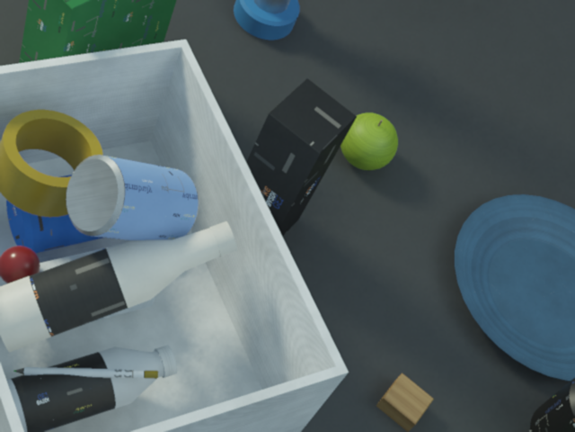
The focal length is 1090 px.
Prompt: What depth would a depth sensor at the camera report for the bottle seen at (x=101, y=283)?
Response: 100.1 centimetres

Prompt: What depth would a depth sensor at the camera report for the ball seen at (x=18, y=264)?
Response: 103.8 centimetres

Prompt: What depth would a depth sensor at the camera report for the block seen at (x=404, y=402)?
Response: 116.8 centimetres

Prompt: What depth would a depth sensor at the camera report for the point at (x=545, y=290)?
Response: 133.6 centimetres

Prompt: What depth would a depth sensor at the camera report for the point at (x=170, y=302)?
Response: 117.2 centimetres

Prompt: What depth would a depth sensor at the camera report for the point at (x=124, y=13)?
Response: 116.5 centimetres

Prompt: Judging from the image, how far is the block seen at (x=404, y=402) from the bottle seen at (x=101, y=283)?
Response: 36.5 centimetres

